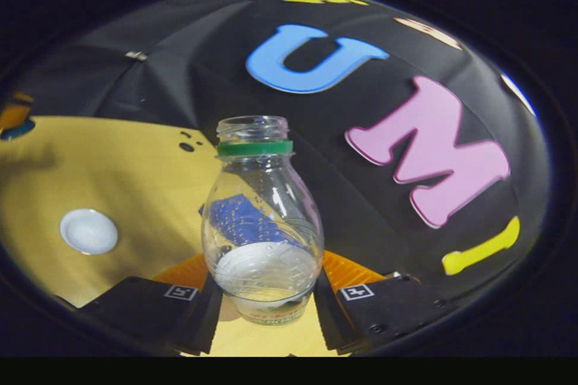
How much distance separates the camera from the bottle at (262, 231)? It's 0.085 m away.
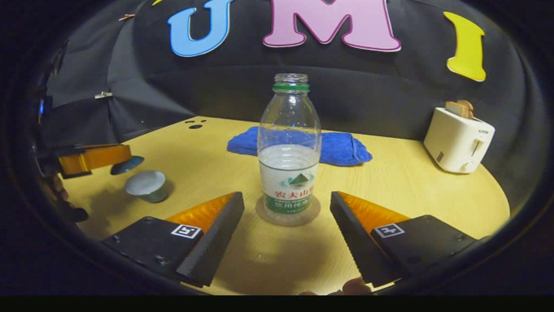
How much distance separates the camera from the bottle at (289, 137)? It's 0.173 m away.
